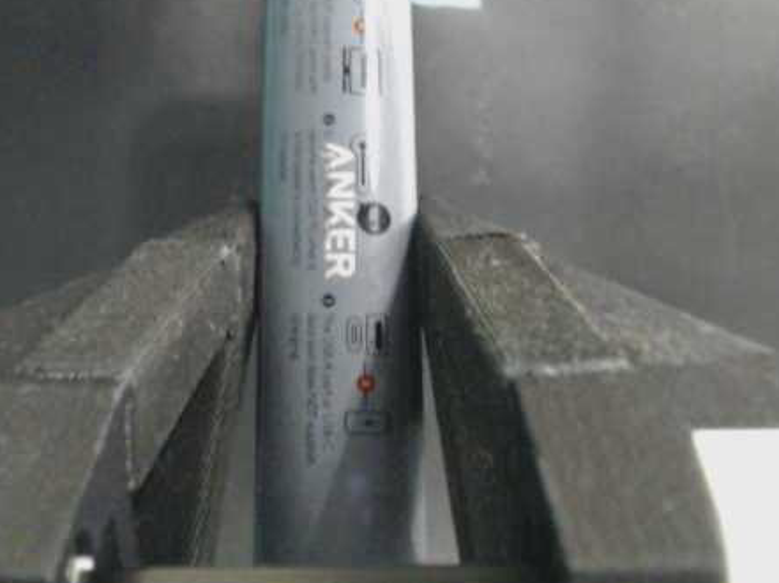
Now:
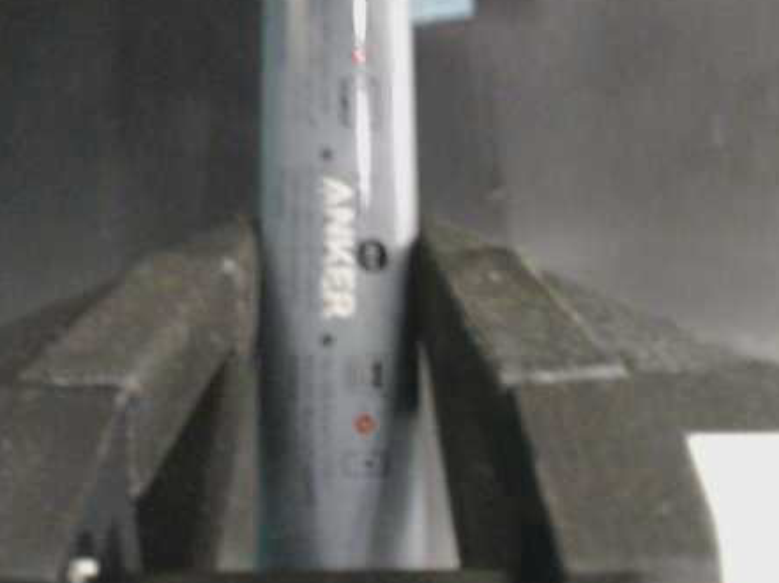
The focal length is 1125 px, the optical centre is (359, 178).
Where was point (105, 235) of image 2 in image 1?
[119, 136]
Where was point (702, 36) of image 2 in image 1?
[675, 57]
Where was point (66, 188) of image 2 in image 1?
[91, 87]
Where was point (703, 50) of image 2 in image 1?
[675, 69]
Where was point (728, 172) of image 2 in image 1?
[685, 176]
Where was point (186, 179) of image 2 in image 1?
[204, 98]
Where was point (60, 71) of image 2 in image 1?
out of view
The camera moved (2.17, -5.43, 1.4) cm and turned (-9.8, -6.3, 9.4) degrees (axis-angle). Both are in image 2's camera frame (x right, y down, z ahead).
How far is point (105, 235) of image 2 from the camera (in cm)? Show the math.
Same point in image 1: (119, 136)
Lens distortion: small
Corrected for the turn = (119, 136) rotated by (9.8, 6.3, -9.4) degrees = (223, -27)
Shift in y = -27 - 235 = -262 px
Pixels from centre = -27 - 178 = -205 px
Depth = (focal length · move down - pixels from centre · move ahead) / shift = (1125 · (-5.43) - (-205) · 1.4) / (-262) = (-6108.75 - (-287)) / (-262) = -5821.75 / (-262) = 22.2 cm
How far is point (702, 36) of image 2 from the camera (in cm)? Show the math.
Same point in image 1: (675, 57)
Lens distortion: small
Corrected for the turn = (675, 57) rotated by (9.8, 6.3, -9.4) degrees = (786, -217)
Shift in y = -217 - 36 = -253 px
Pixels from centre = -217 - 178 = -395 px
Depth = (focal length · move down - pixels from centre · move ahead) / shift = (1125 · (-5.43) - (-395) · 1.4) / (-253) = (-6108.75 - (-553)) / (-253) = -5555.75 / (-253) = 22.0 cm
